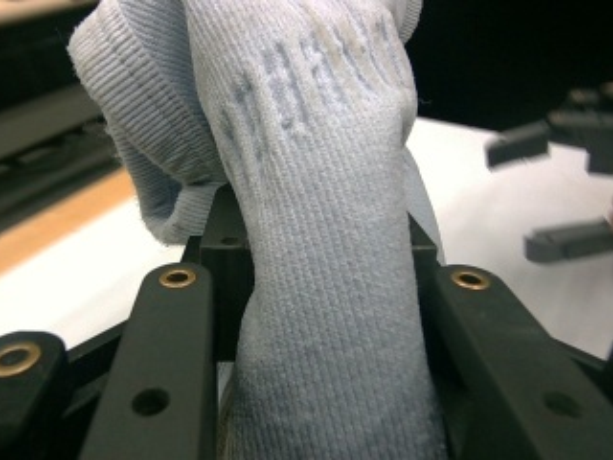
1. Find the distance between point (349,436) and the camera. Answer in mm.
Around 67 millimetres
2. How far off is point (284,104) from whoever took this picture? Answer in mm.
Around 75 millimetres
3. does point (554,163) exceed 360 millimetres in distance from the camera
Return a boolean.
True
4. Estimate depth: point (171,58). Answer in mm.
Around 96 millimetres
